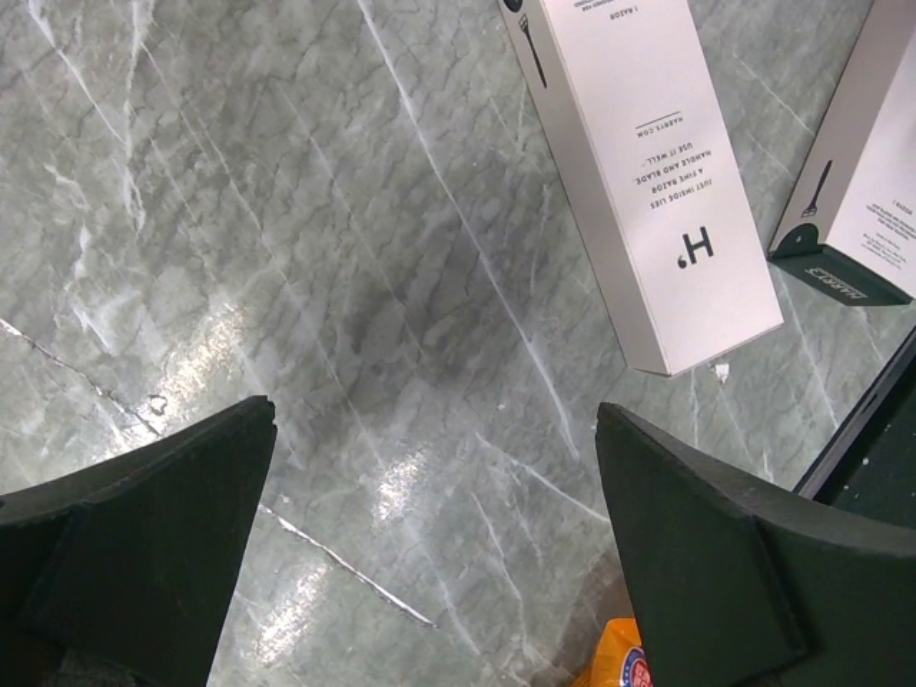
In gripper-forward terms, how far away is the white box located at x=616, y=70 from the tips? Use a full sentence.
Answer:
The forward distance from the fingertips along the gripper's axis to the white box located at x=616, y=70 is 12.7 cm.
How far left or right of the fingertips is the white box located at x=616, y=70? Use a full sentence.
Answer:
The lateral move that lines the hand up with the white box located at x=616, y=70 is 6.3 cm to the right.
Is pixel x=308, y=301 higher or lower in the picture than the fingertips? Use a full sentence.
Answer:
Pixel x=308, y=301 is higher in the picture.
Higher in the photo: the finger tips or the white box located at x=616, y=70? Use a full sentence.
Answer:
The white box located at x=616, y=70 is higher in the photo.
